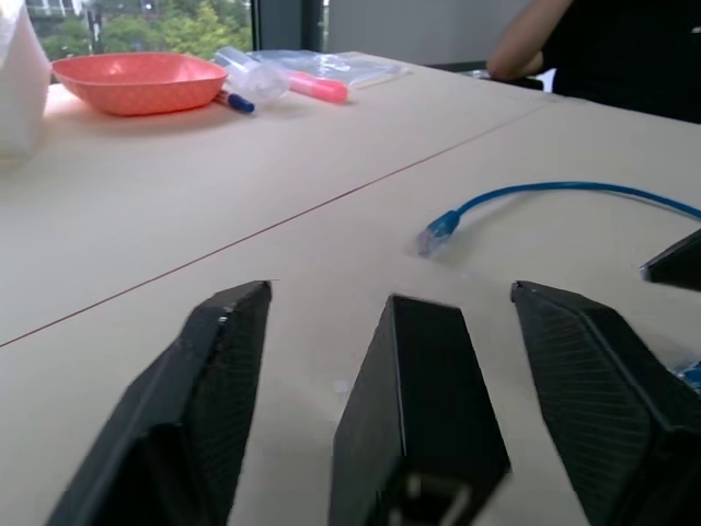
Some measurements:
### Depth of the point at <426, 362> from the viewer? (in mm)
79 mm

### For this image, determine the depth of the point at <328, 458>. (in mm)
97 mm

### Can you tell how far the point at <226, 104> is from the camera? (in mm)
397 mm

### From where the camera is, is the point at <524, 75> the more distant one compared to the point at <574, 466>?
yes

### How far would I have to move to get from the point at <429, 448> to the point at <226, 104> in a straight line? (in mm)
396 mm

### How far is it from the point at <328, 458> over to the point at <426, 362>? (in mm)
37 mm

